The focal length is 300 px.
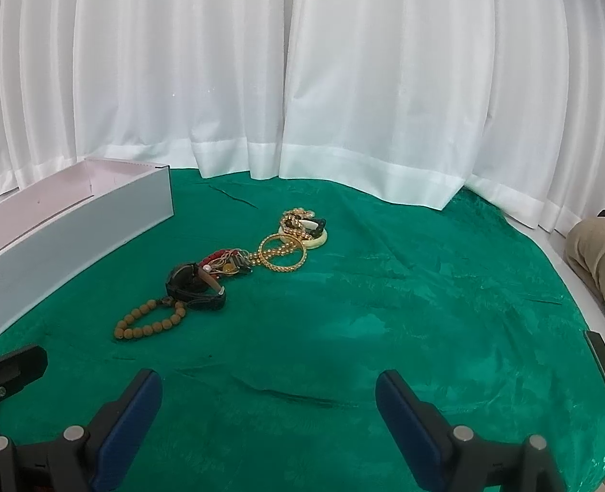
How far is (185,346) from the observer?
0.876 feet

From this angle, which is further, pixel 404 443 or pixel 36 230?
pixel 36 230

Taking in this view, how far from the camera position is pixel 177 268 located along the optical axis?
1.074ft

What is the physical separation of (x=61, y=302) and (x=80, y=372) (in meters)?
0.14

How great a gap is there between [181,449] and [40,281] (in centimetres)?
31.3

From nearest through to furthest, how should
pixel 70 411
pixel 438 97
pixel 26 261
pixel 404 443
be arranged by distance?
pixel 404 443
pixel 70 411
pixel 26 261
pixel 438 97

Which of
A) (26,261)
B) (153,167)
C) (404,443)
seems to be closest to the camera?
(404,443)

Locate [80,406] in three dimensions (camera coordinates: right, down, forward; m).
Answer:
(-0.199, 0.140, 0.181)

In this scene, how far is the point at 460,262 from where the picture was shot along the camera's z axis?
45.8 centimetres

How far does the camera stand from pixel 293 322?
1.027 feet

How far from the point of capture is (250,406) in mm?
219

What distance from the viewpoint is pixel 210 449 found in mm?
179

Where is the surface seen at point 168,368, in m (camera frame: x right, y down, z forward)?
(-0.125, 0.113, 0.240)

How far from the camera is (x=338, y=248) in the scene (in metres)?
0.46

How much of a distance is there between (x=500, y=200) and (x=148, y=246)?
2.908ft

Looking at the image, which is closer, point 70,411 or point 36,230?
point 70,411

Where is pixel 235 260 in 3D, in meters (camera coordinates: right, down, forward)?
(-0.088, 0.018, 0.378)

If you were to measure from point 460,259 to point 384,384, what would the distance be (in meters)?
0.45

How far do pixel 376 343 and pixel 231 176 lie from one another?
1.815 ft

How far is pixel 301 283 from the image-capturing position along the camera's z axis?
37.3 cm

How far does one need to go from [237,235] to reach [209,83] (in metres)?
0.42

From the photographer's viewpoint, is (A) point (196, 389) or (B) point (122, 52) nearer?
(A) point (196, 389)

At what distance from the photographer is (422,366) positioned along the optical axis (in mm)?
271
